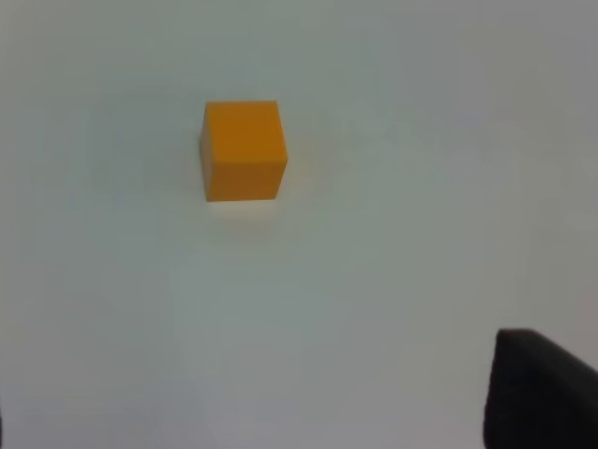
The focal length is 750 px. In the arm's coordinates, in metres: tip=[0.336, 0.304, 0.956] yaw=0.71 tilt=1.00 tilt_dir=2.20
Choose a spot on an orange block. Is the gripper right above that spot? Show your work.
Orange block: pixel (242, 142)
Spot straight below the gripper: below the picture
Offset right in the picture ~ 0.027 m
Offset up in the picture ~ 0.174 m
Picture right, in the arm's axes = (cos(yaw), sin(yaw)) = (cos(0.71), sin(0.71)) = (0.758, 0.652)
Picture up, in the arm's axes = (-sin(yaw), cos(yaw)) = (-0.652, 0.758)
Move = offset right * picture right + offset up * picture up = 0.027 * (0.758, 0.652) + 0.174 * (-0.652, 0.758) = (-0.093, 0.149) m
Goal = tip + move = (0.336, 0.304) + (-0.093, 0.149) = (0.243, 0.453) m
Length of the move = sqrt((-0.093)**2 + 0.149**2) = 0.176 m
Lined up (within 0.02 m)? 0.176 >= 0.02, so no
